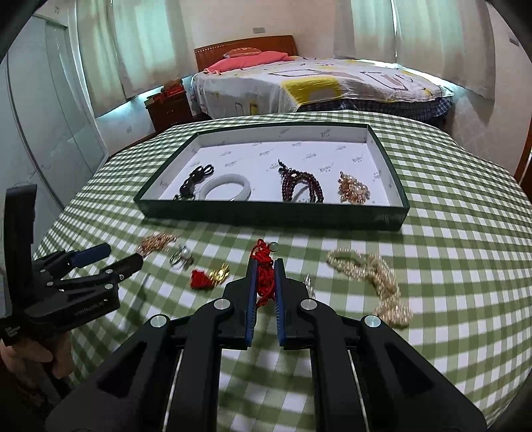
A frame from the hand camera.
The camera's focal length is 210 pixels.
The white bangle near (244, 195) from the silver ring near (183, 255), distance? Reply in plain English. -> Somewhere around 104 millimeters.
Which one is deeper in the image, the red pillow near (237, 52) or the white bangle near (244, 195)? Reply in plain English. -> Farther: the red pillow
